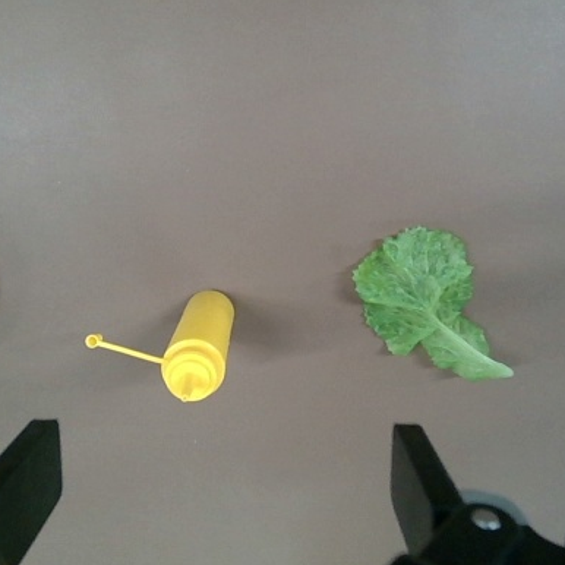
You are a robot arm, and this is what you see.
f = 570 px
- how far is the hand from the green lettuce leaf at (413, 280) at the finger tips
[A] 391mm
[B] 813mm
[C] 188mm
- A
- my fingertips and the yellow squeeze bottle at (192, 363): how far apart?
[A] 472mm
[B] 246mm
[C] 129mm
- B
